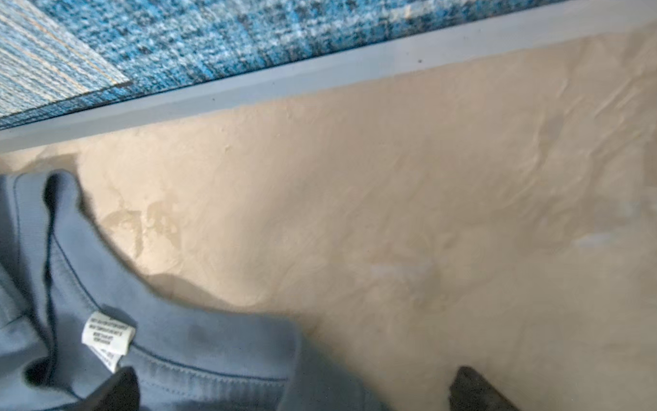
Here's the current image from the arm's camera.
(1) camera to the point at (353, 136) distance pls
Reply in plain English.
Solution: 12.5 centimetres from the camera.
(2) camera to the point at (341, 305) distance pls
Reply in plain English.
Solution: 11.6 centimetres from the camera.
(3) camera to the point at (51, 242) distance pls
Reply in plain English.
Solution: 15.0 centimetres from the camera.
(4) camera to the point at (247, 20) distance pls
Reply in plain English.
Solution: 14.1 centimetres from the camera.
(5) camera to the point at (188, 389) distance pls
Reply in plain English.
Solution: 11.9 centimetres from the camera.
